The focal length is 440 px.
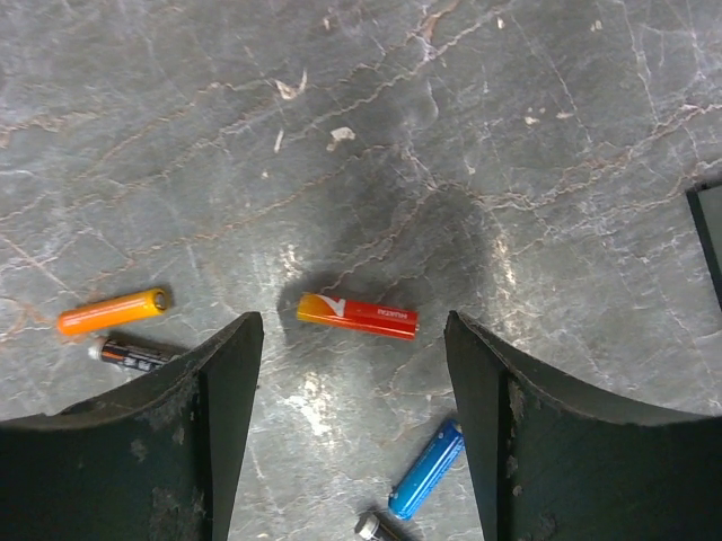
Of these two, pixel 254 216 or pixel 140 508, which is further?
pixel 254 216

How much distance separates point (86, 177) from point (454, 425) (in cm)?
16.9

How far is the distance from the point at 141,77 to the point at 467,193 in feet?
0.414

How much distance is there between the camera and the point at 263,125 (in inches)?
6.24

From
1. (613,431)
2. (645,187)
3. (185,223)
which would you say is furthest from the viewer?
(185,223)

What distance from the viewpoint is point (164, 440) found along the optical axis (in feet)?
0.247

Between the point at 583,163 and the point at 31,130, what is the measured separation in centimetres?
20.5

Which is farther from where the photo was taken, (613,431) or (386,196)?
(386,196)

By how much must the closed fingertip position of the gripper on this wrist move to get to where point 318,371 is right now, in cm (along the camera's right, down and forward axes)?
(-1.3, 2.1, 2.1)

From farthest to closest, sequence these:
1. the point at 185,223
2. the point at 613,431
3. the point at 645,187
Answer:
1. the point at 185,223
2. the point at 645,187
3. the point at 613,431

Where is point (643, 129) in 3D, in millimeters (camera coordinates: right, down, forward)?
(94, -47, 144)

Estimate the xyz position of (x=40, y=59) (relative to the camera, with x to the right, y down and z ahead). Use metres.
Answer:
(-0.120, -0.080, 0.164)

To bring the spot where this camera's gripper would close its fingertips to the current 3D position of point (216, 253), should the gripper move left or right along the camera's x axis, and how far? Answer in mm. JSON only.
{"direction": "left", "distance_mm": 52}

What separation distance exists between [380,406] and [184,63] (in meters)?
0.146

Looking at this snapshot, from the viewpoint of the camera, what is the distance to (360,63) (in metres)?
0.151

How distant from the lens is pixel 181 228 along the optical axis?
0.168 meters

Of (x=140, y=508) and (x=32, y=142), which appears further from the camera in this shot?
(x=32, y=142)

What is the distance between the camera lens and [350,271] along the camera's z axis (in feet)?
0.535

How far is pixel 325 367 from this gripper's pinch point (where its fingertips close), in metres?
0.030

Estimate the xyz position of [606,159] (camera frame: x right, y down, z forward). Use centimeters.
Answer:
(8.3, -3.7, 14.7)

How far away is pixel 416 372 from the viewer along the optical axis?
0.166 m

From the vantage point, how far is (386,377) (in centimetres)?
16.8

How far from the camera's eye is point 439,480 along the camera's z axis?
17.2cm

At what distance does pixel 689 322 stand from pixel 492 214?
7.8 cm

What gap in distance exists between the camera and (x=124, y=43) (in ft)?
0.524

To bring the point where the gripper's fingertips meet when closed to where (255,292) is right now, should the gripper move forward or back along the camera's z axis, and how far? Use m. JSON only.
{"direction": "forward", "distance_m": 0.019}

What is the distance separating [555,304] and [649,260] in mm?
34
